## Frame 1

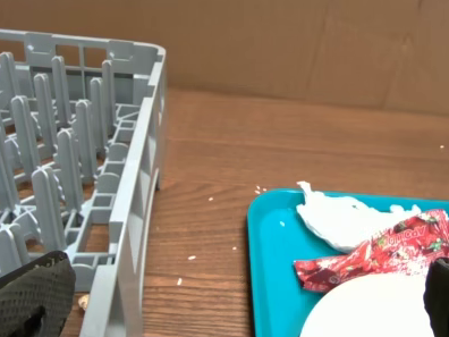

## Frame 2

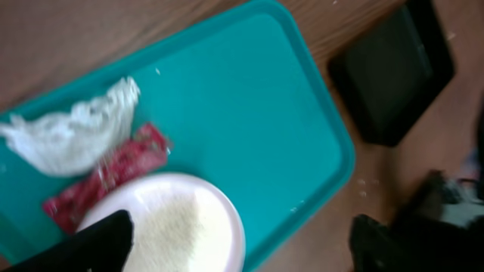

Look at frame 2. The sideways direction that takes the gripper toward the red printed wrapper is left.
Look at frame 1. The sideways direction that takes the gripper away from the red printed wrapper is left.
